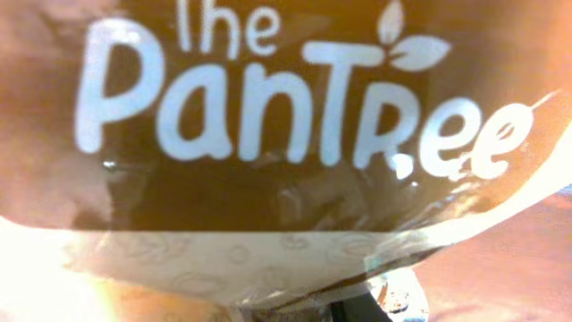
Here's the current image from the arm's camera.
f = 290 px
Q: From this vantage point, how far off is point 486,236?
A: 0.467 m
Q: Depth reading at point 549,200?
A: 0.499 m
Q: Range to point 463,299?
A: 0.443 m
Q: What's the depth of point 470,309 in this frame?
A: 0.443 m
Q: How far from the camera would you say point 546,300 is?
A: 0.468 m
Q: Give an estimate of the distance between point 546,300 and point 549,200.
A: 0.164 m
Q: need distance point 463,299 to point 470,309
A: 0.019 m
